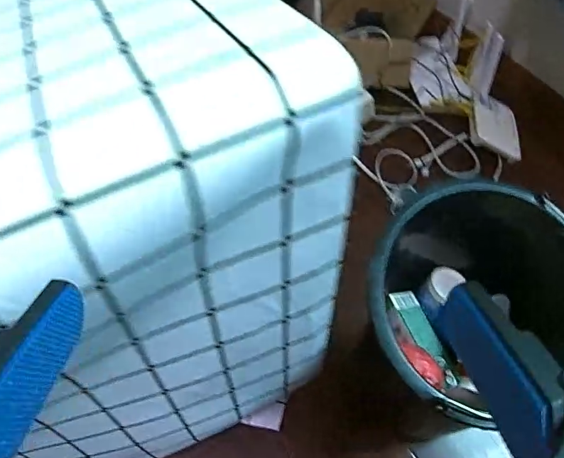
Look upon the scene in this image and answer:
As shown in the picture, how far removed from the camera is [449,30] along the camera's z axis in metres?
0.895

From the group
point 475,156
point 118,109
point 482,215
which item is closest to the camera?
point 118,109

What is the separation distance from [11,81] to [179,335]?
16.3 cm

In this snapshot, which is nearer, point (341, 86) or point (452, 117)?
point (341, 86)

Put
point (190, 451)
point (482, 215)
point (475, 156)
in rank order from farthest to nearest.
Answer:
point (475, 156) → point (190, 451) → point (482, 215)

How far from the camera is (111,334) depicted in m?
0.201

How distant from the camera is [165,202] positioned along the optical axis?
0.502ft

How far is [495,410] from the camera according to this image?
8.5cm

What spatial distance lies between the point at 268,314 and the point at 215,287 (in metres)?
0.056

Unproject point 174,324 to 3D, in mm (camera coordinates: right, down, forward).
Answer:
(-58, 54, 230)

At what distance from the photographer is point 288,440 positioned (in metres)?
0.481

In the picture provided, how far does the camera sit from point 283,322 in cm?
28.1

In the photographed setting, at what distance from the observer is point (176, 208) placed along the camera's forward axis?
15.7cm

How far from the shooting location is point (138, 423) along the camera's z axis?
0.976 ft

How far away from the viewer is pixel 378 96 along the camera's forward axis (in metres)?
0.823

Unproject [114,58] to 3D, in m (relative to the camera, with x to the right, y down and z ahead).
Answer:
(-0.075, -0.075, 0.173)

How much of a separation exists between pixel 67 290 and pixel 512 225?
1.414 feet

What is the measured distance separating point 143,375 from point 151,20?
20.9 centimetres

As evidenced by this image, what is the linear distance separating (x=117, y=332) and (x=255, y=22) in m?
0.167

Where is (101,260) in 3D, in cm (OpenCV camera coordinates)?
(-6.6, 1.3, 15.0)

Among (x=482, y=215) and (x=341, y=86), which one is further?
(x=482, y=215)

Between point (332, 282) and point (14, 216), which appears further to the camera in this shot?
point (332, 282)

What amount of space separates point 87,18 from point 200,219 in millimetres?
134
